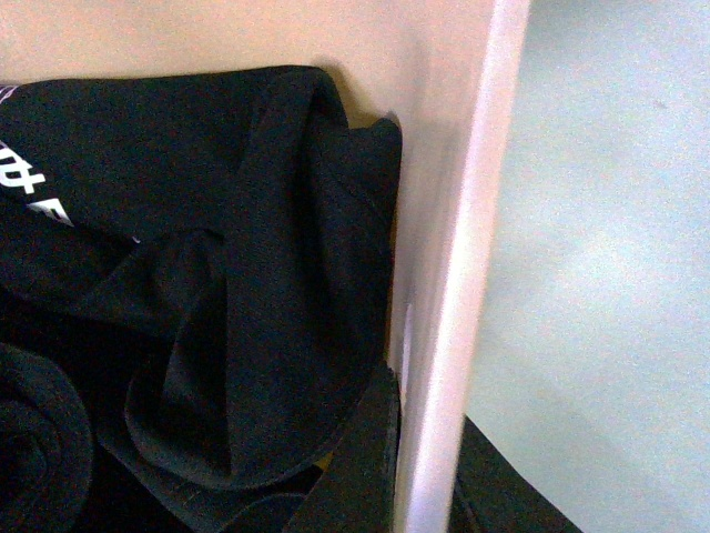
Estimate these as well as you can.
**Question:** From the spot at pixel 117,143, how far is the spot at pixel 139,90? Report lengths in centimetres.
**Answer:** approx. 2.6 cm

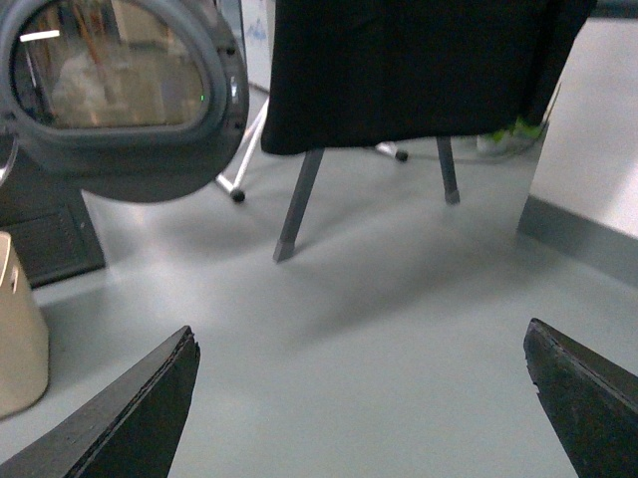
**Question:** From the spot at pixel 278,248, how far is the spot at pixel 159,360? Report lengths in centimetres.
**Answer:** approx. 95.0 cm

